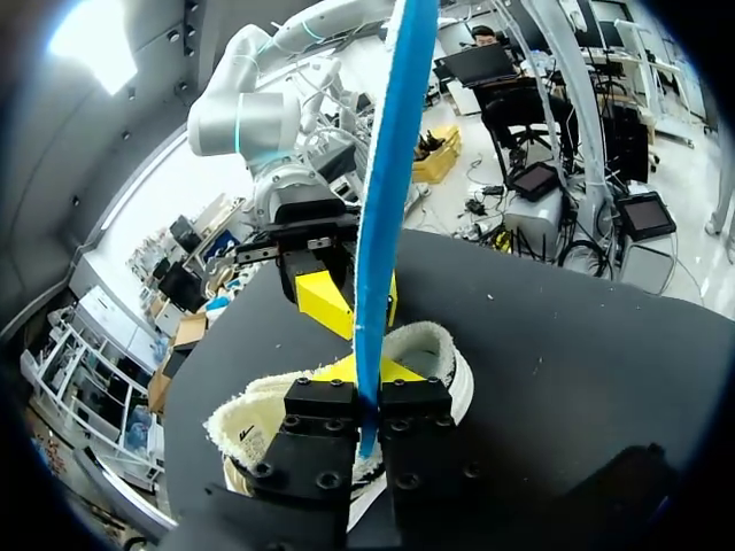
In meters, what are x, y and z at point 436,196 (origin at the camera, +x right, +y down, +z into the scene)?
(0.549, -0.594, 1.875)

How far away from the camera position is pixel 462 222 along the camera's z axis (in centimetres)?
149.1

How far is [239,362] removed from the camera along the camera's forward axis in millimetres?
338

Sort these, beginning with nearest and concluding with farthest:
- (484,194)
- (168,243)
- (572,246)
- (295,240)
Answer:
(295,240)
(572,246)
(484,194)
(168,243)

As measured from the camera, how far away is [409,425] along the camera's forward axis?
0.065m

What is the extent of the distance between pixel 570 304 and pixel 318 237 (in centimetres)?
21.1

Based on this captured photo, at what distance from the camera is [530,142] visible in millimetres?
1582

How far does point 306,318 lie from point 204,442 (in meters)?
0.279

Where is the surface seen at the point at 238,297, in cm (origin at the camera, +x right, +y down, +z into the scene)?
(-32.5, 7.0, 53.6)

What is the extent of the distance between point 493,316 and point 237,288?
1.251 meters

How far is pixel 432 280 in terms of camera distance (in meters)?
0.249

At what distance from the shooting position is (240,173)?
375.4 cm

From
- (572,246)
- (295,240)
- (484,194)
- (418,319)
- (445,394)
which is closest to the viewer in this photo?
(445,394)

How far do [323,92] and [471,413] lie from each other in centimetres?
141.2

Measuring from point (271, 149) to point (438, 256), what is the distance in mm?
245

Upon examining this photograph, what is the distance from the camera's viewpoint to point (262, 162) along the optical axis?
0.894 feet

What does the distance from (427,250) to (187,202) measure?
466.2 centimetres

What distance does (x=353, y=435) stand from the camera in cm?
6.4

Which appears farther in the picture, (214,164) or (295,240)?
(214,164)

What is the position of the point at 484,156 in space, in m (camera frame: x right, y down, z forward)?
(1.099, -1.086, 1.972)

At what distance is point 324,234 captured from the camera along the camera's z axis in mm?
186

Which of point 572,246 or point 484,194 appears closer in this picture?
point 572,246

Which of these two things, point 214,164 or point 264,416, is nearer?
point 264,416
